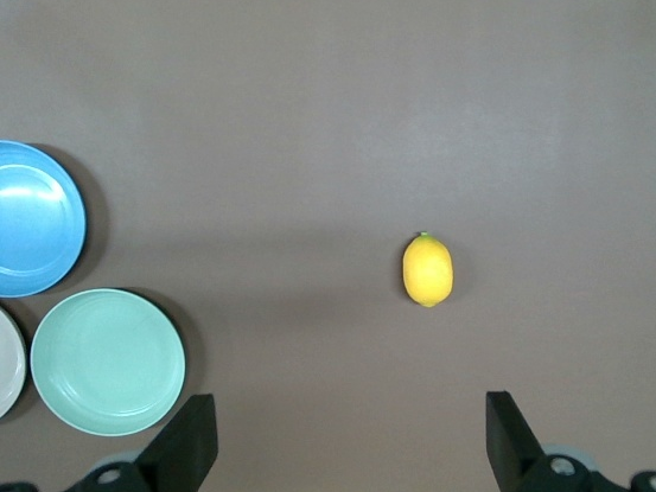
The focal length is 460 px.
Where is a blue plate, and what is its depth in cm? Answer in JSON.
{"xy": [30, 219], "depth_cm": 58.2}
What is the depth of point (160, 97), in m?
0.579
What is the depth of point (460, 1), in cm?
56.7
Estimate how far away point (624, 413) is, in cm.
62.6
